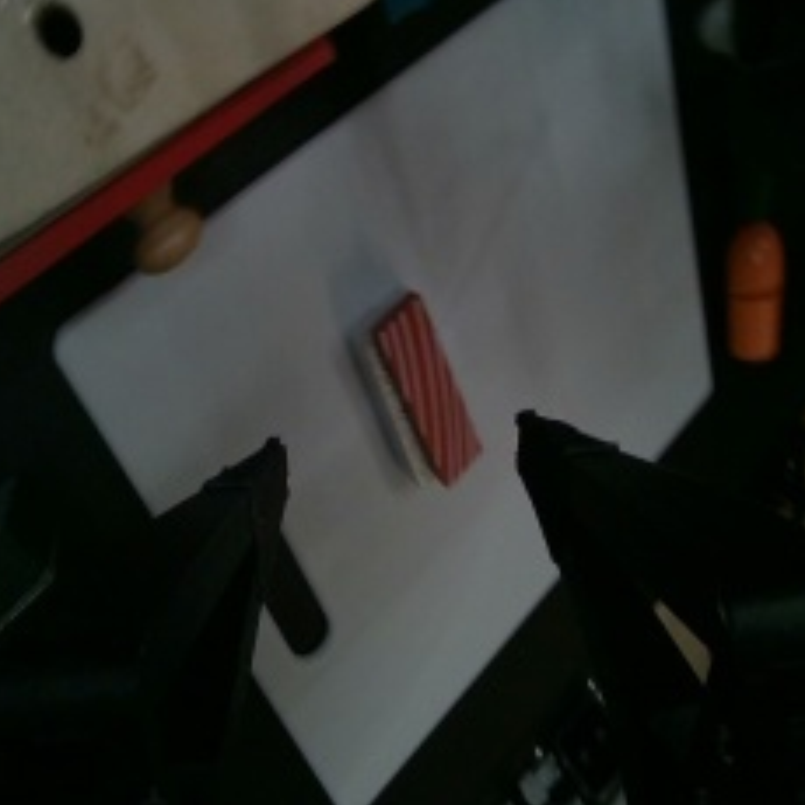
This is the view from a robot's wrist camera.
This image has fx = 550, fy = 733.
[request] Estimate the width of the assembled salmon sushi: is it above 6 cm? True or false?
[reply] false
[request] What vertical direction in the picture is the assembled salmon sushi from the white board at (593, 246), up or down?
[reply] down
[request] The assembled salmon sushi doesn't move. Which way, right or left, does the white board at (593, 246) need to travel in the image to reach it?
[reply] left
